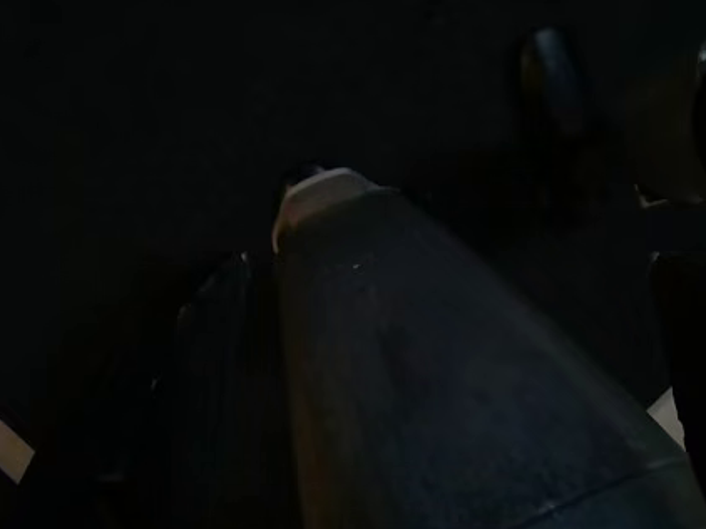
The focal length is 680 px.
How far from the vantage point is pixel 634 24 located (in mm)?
623

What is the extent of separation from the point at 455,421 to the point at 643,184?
1.132ft

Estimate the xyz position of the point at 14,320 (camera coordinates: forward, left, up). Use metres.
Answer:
(0.634, 0.298, -0.048)

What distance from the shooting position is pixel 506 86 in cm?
63.2

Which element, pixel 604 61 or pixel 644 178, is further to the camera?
pixel 604 61

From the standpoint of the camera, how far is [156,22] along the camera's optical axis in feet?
1.969

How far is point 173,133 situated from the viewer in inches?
24.38

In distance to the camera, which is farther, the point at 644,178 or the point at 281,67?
the point at 281,67

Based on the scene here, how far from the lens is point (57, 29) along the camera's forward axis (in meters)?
0.595

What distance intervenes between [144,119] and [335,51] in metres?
0.181

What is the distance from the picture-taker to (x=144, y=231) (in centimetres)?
63.3

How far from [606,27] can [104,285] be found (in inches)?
20.71

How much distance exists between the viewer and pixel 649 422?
0.365 feet

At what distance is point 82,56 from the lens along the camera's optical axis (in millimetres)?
601

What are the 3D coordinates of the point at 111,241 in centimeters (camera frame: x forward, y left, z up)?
(63.1, 21.5, 2.2)

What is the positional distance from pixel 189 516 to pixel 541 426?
56 millimetres

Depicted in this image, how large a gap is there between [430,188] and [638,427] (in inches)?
21.50

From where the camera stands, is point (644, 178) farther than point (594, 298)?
No

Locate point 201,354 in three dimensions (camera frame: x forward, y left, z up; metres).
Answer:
(0.095, 0.020, -0.012)

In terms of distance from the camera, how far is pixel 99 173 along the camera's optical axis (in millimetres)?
619

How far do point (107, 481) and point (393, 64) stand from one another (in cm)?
58.9
